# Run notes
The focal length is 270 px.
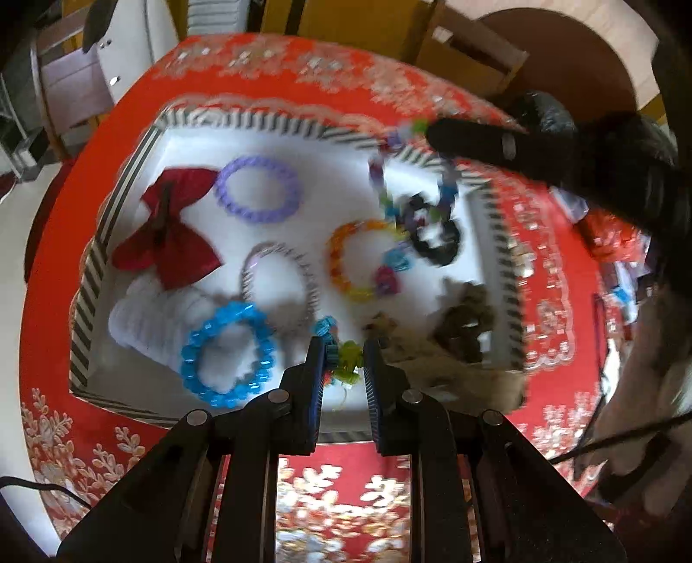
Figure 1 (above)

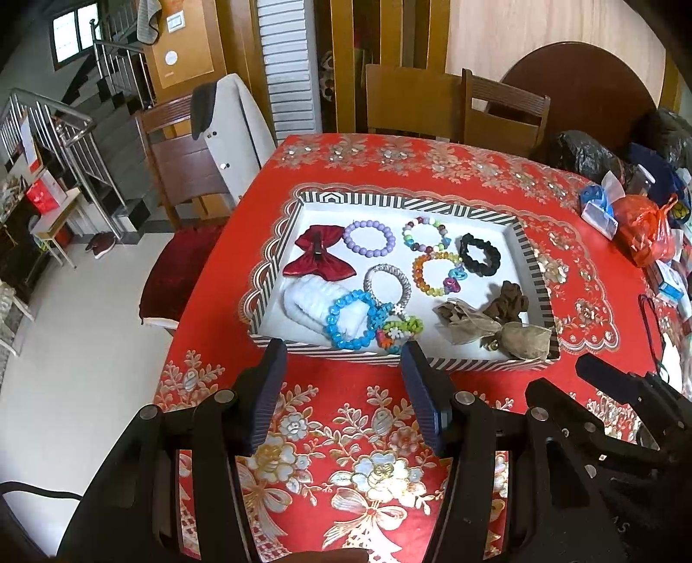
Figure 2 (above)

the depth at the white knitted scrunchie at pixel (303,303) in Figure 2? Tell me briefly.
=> 25.3 cm or so.
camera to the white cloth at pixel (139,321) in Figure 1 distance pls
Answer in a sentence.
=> The depth is 10.8 cm.
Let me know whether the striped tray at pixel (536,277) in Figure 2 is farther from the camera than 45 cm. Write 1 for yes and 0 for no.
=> 0
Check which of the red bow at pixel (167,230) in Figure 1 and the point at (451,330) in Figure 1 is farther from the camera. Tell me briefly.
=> Farther: the point at (451,330) in Figure 1
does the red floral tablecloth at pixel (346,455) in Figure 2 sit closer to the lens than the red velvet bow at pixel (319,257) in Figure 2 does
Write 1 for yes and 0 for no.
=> 1
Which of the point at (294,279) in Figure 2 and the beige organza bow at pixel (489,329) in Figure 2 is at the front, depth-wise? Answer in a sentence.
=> It looks like the beige organza bow at pixel (489,329) in Figure 2 is nearer.
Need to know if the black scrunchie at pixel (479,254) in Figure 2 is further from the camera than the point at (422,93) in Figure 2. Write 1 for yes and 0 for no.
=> 0
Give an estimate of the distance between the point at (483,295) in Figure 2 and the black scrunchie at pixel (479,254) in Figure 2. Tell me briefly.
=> Looks like 6.7 cm.
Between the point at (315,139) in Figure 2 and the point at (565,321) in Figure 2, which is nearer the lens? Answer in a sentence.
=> The point at (565,321) in Figure 2 is closer.
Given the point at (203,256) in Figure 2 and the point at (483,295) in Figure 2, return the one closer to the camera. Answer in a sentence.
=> The point at (483,295) in Figure 2 is closer to the camera.
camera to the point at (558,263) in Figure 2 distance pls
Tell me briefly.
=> 32.5 cm from the camera.
